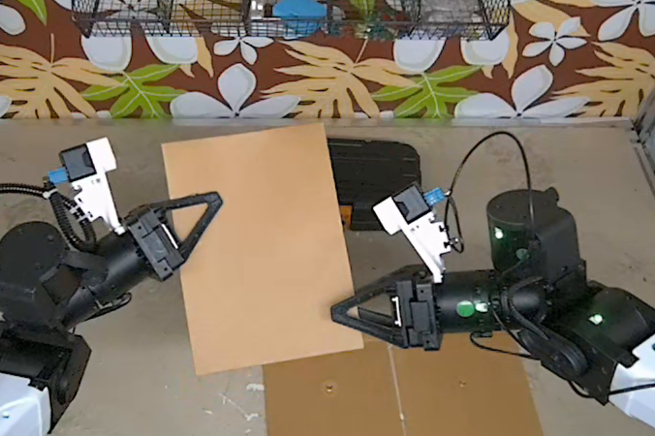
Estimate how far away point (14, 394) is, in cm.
56.7
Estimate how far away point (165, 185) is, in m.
0.707
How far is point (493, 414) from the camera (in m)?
0.912
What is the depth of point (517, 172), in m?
1.177
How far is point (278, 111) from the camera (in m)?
1.270
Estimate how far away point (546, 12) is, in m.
1.094
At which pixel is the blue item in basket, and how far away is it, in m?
(305, 15), 0.954 m
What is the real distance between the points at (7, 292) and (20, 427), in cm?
10.6
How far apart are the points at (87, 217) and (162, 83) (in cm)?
57.8
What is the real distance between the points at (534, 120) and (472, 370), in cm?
52.6
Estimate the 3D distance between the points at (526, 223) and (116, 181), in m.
0.370
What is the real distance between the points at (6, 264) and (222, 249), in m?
0.219
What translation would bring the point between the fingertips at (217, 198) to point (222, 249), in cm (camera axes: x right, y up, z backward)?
0.5, -5.2, -0.2
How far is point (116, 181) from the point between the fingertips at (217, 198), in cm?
10.4
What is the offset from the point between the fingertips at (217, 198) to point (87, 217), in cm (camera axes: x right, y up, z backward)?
-12.0, -1.8, 4.5
